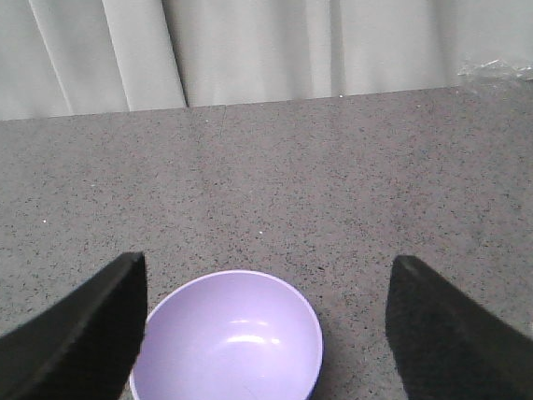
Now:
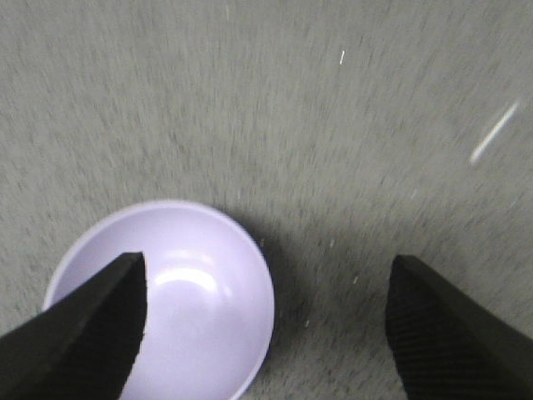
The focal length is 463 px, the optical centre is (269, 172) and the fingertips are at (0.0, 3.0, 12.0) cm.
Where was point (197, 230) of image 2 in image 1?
[257, 294]
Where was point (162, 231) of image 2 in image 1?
[229, 295]
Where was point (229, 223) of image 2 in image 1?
[283, 282]
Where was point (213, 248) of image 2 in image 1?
[270, 311]
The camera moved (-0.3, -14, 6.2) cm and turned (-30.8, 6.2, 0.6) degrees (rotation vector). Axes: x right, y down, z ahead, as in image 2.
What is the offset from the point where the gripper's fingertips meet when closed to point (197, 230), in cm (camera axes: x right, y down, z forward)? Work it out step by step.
In image 1: (257, 294)
Lens distortion: small
Corrected for the turn = (257, 294) rotated by (30.8, -6.2, -0.6) degrees = (205, 39)
Parallax in y = 39 - 230 = -191 px
Pixels from centre = 39 - 172 = -133 px
Depth = (focal length * move down - pixels from centre * move ahead) / parallax = (463 * (-14) - (-133) * 6.2) / (-191) = (-6482 - (-824.6)) / (-191) = -5657.4 / (-191) = 29.6 cm
Right of the camera = (x - centre x) * depth / focal length = (197 - 269) * 29.6 / 463 = -4.6 cm
Down from the camera = (y - centre y) * depth / focal length = (230 - 172) * 29.6 / 463 = 3.7 cm
From the fingertips = (right, down, depth) - fingertips = (-4.6, 3.7, 29.6) - (0.0, 3.0, 12.0) = (-4.6, 0.7, 17.6) cm
If I closed now, would that point be between the fingertips? no
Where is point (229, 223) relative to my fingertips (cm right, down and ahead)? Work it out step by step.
In image 1: (283, 282)
Lens distortion: small
Corrected for the turn = (283, 282) rotated by (30.8, -6.2, -0.6) degrees = (231, 26)
Parallax in y = 26 - 223 = -197 px
Pixels from centre = 26 - 172 = -146 px
Depth = (focal length * move down - pixels from centre * move ahead) / parallax = (463 * (-14) - (-146) * 6.2) / (-197) = (-6482 - (-905.2)) / (-197) = -5576.8 / (-197) = 28.3 cm
Right of the camera = (x - centre x) * depth / focal length = (229 - 269) * 28.3 / 463 = -2.4 cm
Down from the camera = (y - centre y) * depth / focal length = (223 - 172) * 28.3 / 463 = 3.1 cm
From the fingertips = (right, down, depth) - fingertips = (-2.4, 3.1, 28.3) - (0.0, 3.0, 12.0) = (-2.4, 0.1, 16.3) cm
If I closed now, would that point be between the fingertips? no
